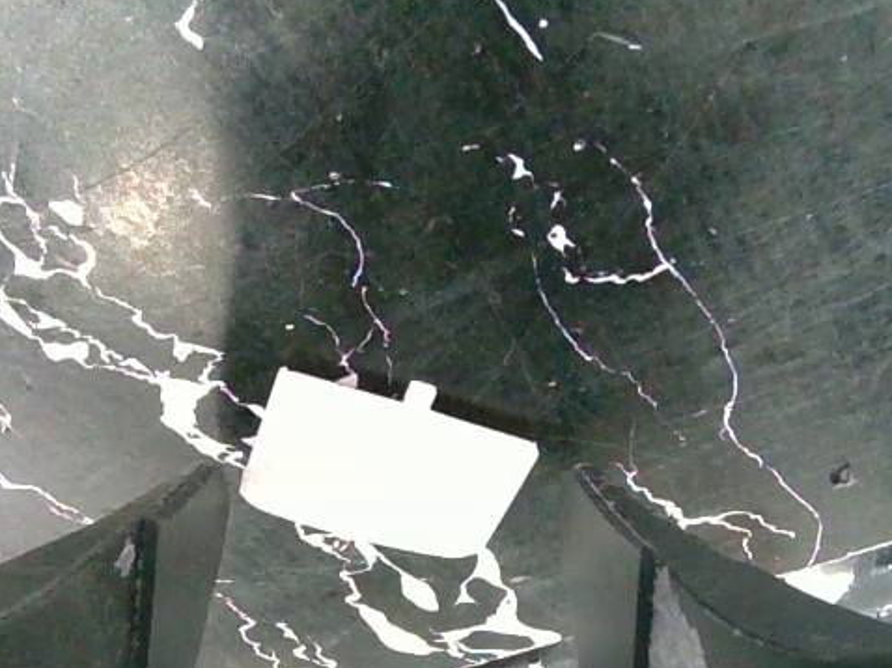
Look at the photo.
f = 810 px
How much distance separates the camera from the flat white cover plate at (385,465)?
0.149m
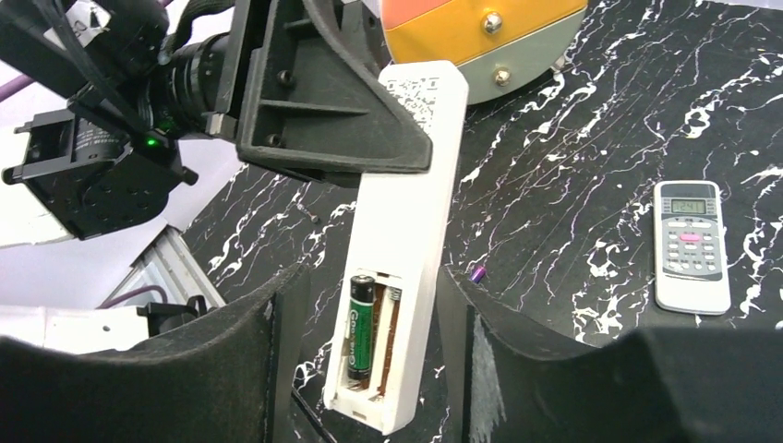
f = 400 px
How much distance separates the camera from the dark green battery?
0.158m
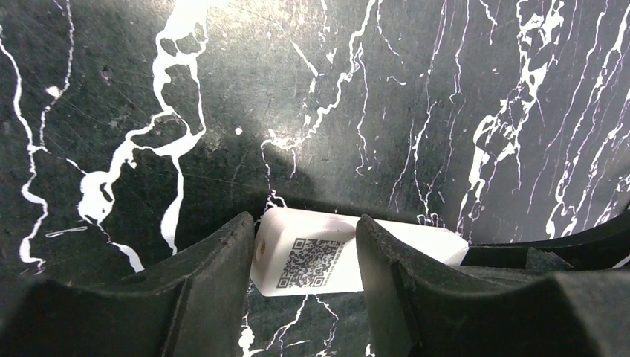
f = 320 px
How much distance separates the camera from the remote at (319,256)?
0.145m
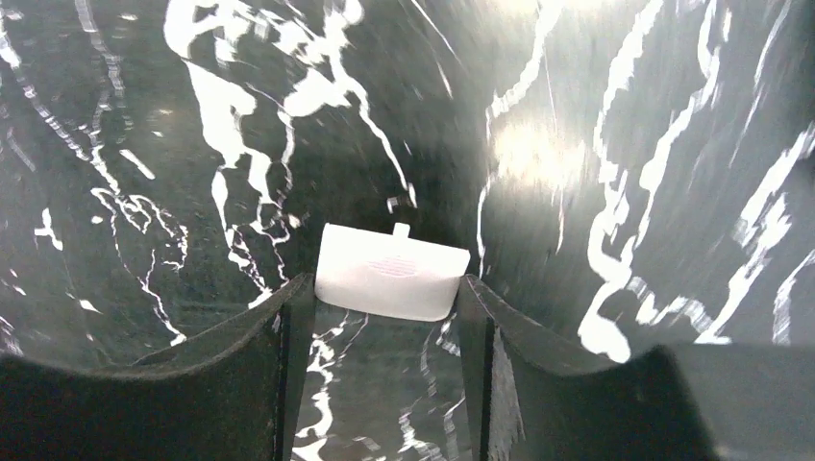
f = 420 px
How much distance separates the camera from the small white battery cover at (392,274)?
0.139m
